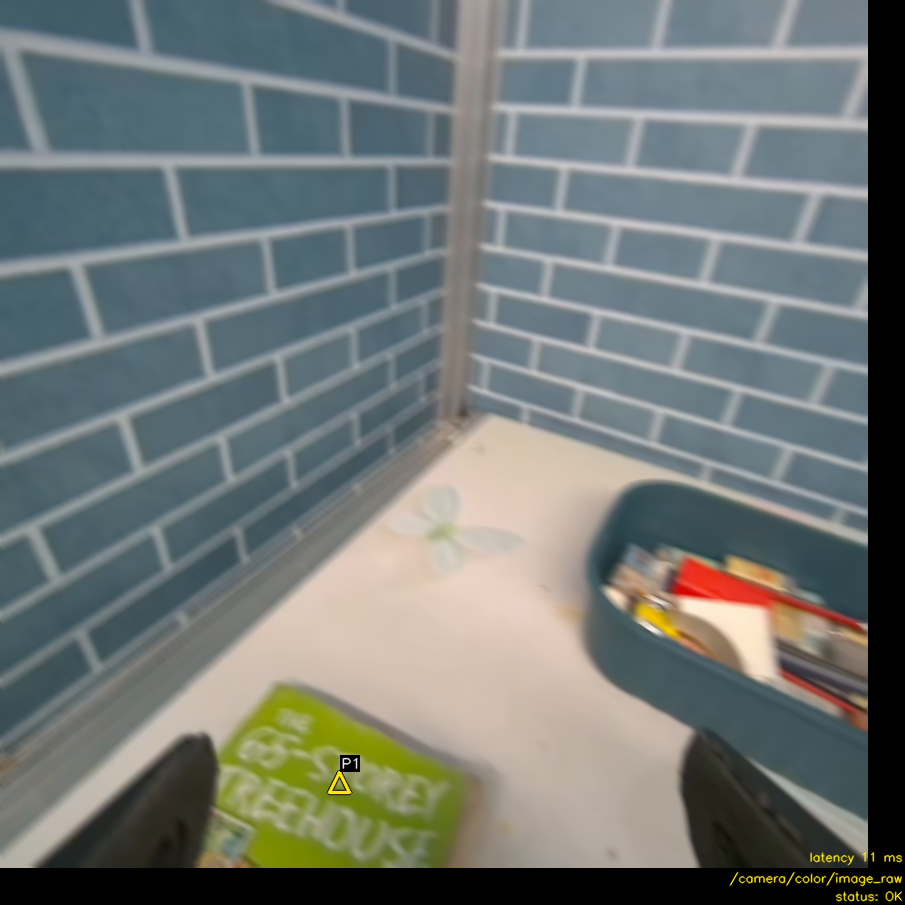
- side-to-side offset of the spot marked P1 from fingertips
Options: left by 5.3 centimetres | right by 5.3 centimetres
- left by 5.3 centimetres
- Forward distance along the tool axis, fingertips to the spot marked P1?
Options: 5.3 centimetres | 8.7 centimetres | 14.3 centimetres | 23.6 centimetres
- 8.7 centimetres
